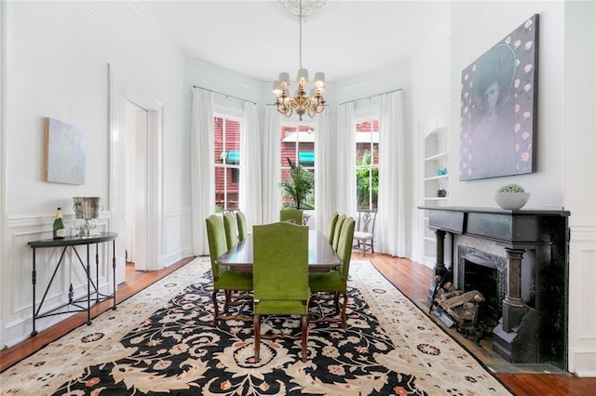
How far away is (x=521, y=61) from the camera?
2.32 meters

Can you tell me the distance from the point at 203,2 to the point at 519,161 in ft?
13.6

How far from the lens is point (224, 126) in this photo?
634 cm

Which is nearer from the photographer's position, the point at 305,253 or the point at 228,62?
the point at 305,253

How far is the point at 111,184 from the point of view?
3646 mm

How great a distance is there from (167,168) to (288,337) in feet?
12.6

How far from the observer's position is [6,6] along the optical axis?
2.26m

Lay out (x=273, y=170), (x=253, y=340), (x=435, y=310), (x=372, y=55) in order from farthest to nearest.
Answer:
(x=273, y=170)
(x=372, y=55)
(x=435, y=310)
(x=253, y=340)

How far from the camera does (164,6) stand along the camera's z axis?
13.5ft

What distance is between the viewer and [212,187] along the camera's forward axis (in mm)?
5910

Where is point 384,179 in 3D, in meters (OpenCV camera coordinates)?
(1.74, -0.37, 5.95)

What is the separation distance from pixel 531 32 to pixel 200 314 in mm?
3713

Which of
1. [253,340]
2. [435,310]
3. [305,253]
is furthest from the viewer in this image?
[435,310]

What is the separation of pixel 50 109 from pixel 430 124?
504 centimetres

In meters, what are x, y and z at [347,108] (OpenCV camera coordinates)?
(1.07, -1.93, 6.34)

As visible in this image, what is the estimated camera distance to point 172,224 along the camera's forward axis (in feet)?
17.3

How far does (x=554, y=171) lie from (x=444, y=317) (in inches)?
62.9

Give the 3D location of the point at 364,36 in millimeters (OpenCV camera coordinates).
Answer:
(1082, -2626, 4797)

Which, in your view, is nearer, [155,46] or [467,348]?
[467,348]

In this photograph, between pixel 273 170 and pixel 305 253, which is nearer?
pixel 305 253

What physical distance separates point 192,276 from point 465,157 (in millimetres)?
3869

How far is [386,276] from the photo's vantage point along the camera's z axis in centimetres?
438

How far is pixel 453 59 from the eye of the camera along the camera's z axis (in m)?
3.45
